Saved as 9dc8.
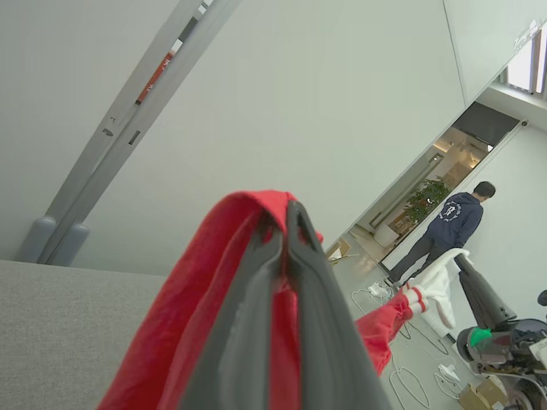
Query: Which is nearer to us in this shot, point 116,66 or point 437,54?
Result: point 116,66
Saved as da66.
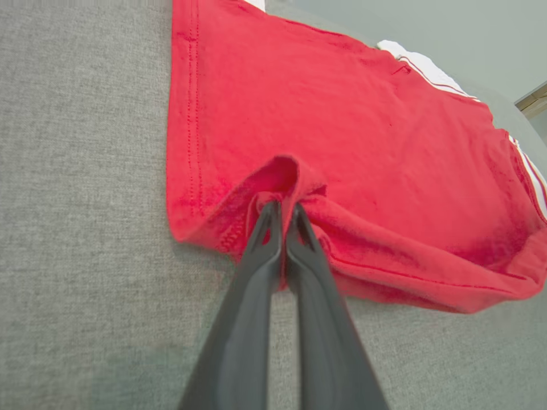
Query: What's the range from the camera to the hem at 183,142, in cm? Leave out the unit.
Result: 16.2
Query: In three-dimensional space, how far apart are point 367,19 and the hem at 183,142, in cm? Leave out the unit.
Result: 67.1
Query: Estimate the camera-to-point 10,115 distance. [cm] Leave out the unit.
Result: 13.0
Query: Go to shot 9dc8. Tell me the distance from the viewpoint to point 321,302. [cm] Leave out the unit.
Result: 6.7
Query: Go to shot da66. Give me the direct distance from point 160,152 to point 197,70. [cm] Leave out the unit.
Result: 7.5
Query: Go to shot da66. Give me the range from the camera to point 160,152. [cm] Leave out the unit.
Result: 15.4
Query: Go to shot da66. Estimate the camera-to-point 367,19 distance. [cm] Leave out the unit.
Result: 62.9
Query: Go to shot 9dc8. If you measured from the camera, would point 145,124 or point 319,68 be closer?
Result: point 145,124
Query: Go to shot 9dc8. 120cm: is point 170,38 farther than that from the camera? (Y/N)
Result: N
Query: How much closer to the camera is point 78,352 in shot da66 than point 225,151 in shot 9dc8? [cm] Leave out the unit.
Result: 58.6
